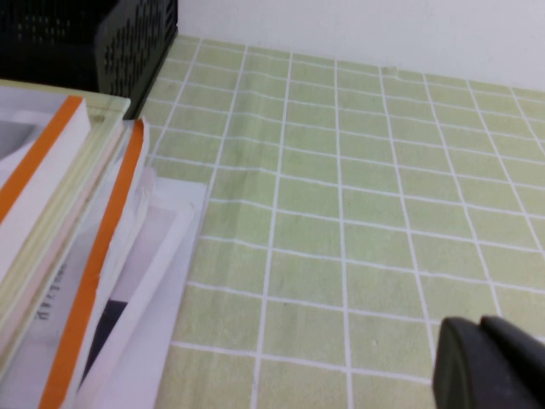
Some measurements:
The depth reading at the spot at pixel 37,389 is twenty centimetres.
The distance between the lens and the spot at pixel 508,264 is thirty-six centimetres.
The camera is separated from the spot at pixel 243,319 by thirty centimetres.
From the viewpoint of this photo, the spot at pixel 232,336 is twenty-nine centimetres away.
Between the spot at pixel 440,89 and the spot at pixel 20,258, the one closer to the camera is the spot at pixel 20,258.
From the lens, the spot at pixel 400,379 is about twenty-eight centimetres away.
